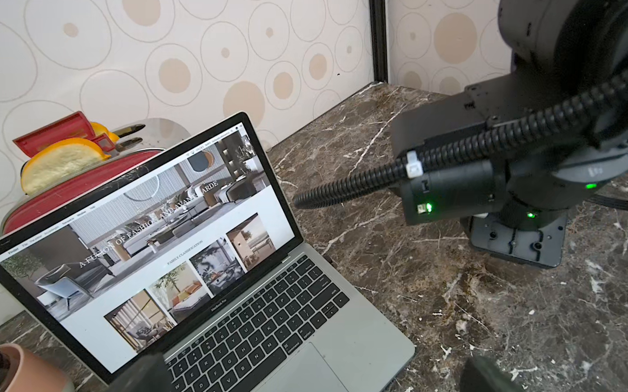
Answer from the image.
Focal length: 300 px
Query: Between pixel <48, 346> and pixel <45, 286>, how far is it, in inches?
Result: Roughly 8.5in.
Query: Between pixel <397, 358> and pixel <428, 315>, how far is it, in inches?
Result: Roughly 2.5in.
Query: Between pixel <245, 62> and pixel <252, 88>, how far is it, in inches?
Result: Roughly 2.1in.
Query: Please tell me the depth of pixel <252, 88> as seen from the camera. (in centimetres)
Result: Estimated at 67.7cm.
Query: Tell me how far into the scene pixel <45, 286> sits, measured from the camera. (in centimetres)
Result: Around 30.8cm.
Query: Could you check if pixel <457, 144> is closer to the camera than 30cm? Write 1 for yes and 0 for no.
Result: 1
